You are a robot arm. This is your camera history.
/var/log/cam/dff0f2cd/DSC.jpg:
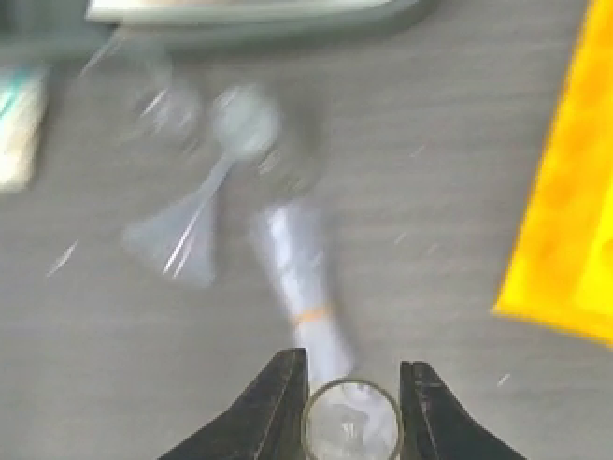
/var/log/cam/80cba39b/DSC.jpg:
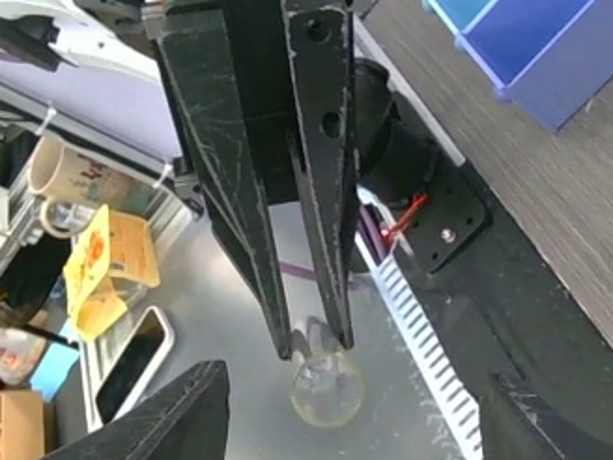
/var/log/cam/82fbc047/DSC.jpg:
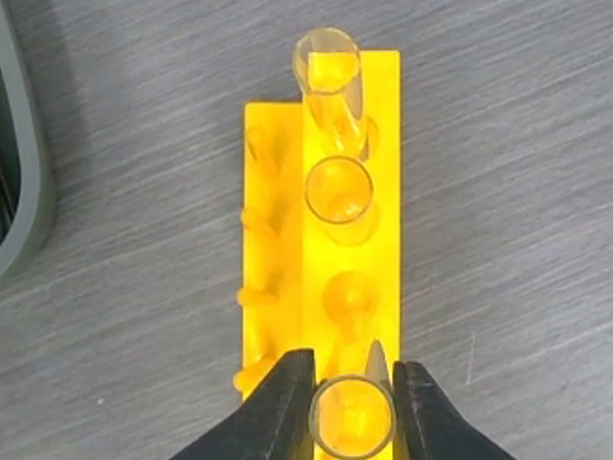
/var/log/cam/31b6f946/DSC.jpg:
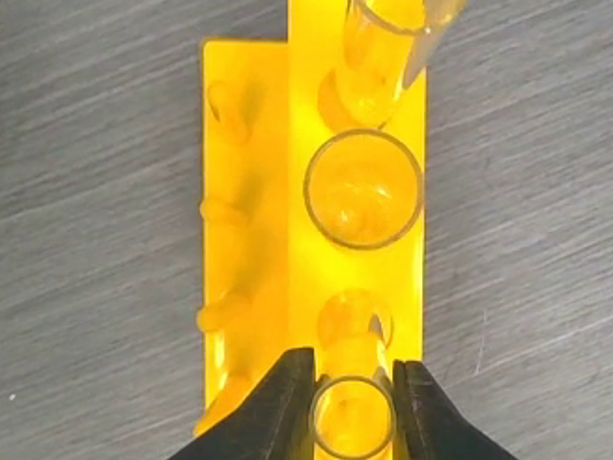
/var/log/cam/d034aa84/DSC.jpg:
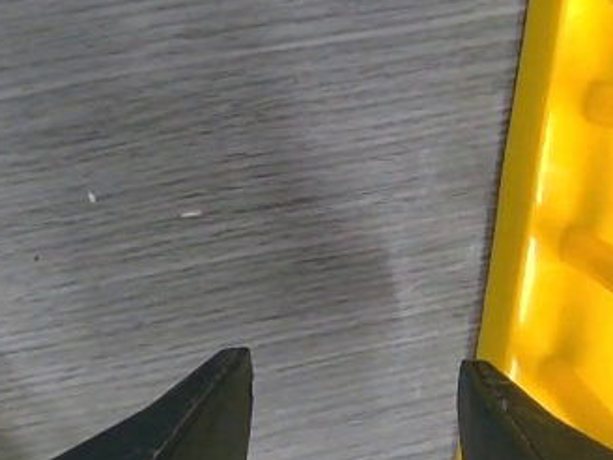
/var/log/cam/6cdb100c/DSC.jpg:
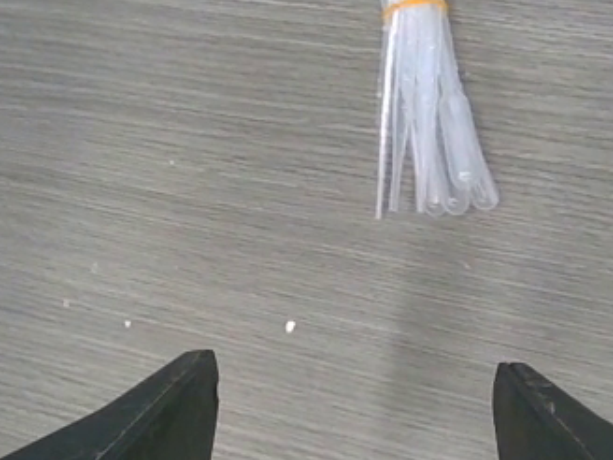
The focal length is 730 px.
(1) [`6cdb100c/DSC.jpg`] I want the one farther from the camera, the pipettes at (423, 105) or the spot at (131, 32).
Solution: The spot at (131, 32), it's more distant.
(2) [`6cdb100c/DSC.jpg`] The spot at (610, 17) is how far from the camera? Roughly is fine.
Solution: The camera is 299 mm from the spot at (610, 17).
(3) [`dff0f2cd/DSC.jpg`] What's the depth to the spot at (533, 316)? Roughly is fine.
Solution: I'd say 418 mm.
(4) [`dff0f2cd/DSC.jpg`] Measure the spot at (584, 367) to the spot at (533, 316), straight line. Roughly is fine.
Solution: approx 43 mm
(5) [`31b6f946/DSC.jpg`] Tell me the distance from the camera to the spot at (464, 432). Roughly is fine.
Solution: Approximately 98 mm.
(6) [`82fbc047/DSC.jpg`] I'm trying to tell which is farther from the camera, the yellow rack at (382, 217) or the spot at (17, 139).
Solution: I think the spot at (17, 139).
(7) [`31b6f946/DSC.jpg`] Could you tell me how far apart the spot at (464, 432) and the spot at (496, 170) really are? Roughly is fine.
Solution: Roughly 211 mm in a straight line.
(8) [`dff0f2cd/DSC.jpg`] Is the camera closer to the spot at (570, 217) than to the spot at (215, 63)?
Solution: Yes
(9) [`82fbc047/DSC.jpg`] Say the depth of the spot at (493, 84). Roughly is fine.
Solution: It's 381 mm away.
